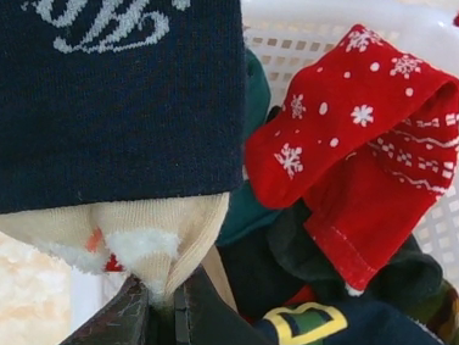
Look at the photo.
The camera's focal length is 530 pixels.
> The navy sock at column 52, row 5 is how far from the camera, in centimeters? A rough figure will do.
11
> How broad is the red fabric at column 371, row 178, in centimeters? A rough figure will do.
11
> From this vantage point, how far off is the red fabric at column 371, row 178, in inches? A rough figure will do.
12
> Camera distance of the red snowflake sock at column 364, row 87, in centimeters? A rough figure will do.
27
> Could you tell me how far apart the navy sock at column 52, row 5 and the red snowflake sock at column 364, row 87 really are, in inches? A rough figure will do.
8
